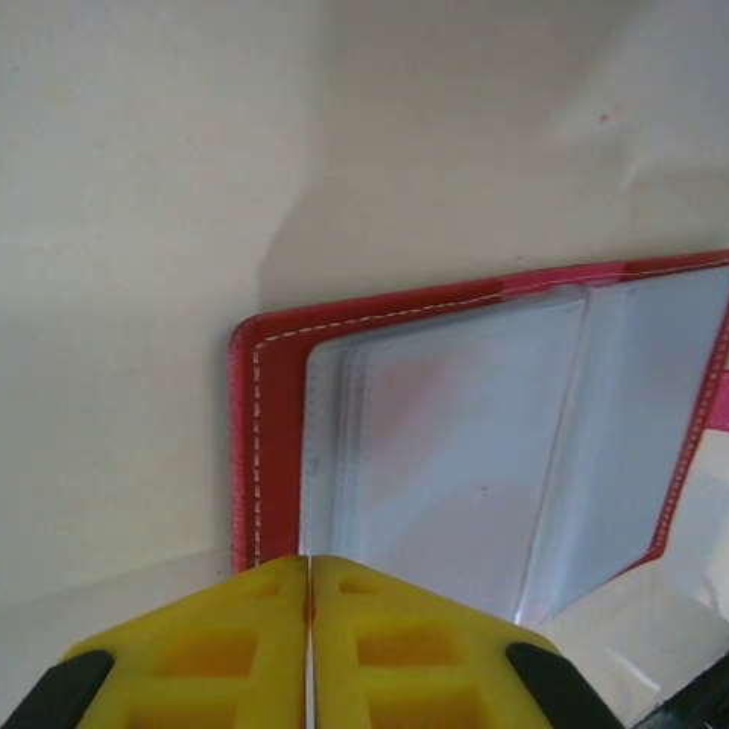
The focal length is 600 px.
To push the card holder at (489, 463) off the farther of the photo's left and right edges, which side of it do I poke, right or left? Right
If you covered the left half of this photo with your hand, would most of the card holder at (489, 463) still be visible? Yes
